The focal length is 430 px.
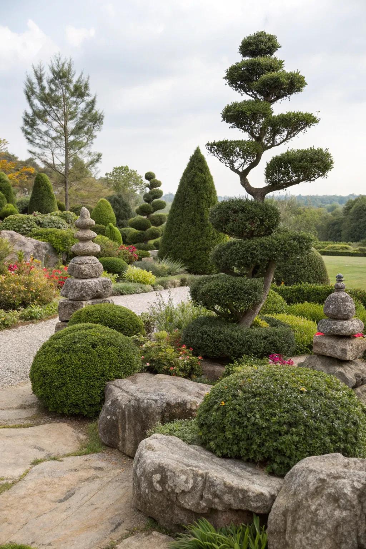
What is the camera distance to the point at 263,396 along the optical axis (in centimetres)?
317

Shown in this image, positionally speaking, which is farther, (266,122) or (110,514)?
(266,122)

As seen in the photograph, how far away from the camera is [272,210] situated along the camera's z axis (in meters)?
5.79

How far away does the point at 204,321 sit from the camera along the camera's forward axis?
6000mm

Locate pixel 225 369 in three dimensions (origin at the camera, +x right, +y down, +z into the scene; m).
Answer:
(0.53, 1.17, 5.25)

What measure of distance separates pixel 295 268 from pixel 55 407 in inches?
315

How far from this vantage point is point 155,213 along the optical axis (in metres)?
24.1

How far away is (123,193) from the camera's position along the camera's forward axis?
4031 cm

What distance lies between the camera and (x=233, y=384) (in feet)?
11.1

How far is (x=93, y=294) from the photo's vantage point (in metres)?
7.32

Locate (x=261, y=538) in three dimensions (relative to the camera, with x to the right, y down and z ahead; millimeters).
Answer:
(444, 1488, 2396)

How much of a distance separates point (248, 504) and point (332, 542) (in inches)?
20.2

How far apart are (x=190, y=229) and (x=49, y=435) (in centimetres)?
1178

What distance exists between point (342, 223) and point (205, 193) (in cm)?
2528

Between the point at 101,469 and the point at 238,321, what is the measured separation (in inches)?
122

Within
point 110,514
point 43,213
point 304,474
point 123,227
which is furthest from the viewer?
point 123,227

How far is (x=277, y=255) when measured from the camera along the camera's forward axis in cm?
564

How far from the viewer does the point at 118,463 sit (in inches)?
150

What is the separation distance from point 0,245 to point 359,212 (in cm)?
2917

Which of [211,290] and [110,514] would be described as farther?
[211,290]

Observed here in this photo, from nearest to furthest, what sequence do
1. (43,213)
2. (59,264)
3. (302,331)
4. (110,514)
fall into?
(110,514) < (302,331) < (59,264) < (43,213)

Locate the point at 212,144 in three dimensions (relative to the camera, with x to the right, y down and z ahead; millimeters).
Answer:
(406, -1792, 5848)

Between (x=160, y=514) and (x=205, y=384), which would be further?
(x=205, y=384)
